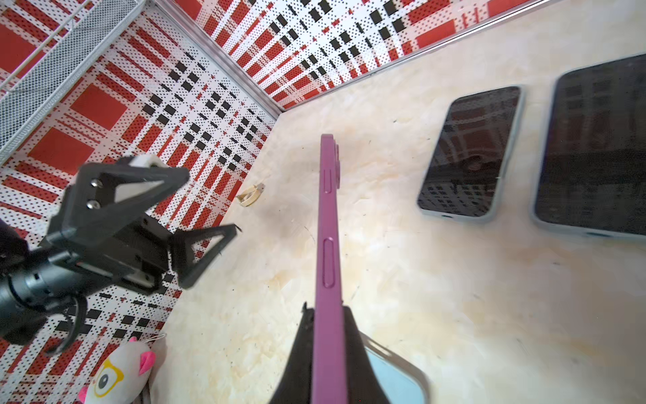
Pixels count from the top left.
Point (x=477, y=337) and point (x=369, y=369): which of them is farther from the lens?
point (x=477, y=337)

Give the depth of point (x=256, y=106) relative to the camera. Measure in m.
0.755

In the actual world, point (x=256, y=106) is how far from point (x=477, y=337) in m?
0.781

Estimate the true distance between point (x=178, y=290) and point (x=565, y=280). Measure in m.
0.778

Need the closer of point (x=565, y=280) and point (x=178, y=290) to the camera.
point (x=565, y=280)

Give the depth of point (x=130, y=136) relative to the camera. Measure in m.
0.548

